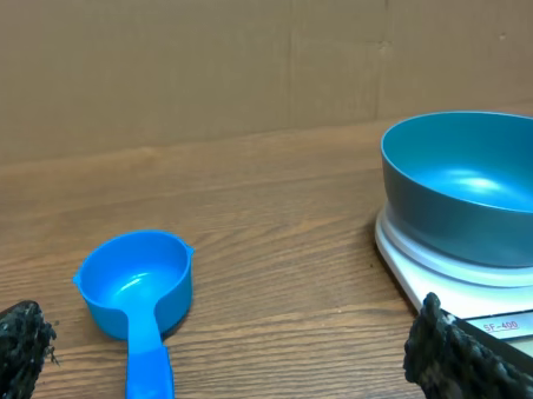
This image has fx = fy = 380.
[request] In the camera's view, would moving the gripper a little to the left bring it sideways nearer to the handle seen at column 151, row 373?
[reply] yes
[request] Does dragging the handle leftward take it away from the middle of the image?
[reply] yes
[request] Does the right half of the photo contain less or more of the blue bowl seen at column 497, row 177 than the left half?
[reply] more
[request] If you covered the half of the photo that does show the blue bowl seen at column 497, row 177, which half would stay visible, right or left?
[reply] left
